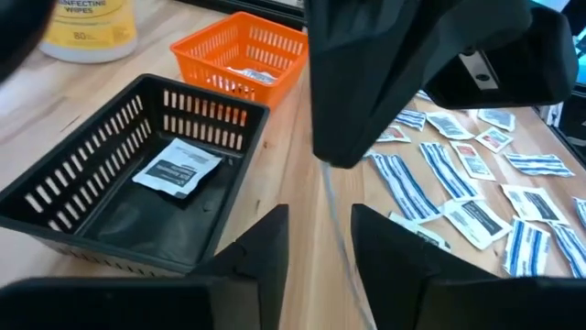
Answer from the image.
In your own frame, how far and which ways do you need to move to touch the narrow bandage packet at x=527, y=242? Right 8.3 inches, down 4.2 inches, forward 5.6 inches
By how much, and which way, is the white packet at x=181, y=164 off to the side of the gripper? Left 4.2 inches
what's the side-to-side gap from the fingers to the black basket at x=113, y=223 Left 5.5 inches
How far vertically does the black basket sit from the gripper's forward line, in the gripper's own frame? Down 2.0 inches
Forward distance along the gripper's axis, fingertips to the white packet at x=181, y=164? Approx. 5.5 inches
Along the approach axis only, how far from the fingertips to the black basket? Approx. 3.3 inches
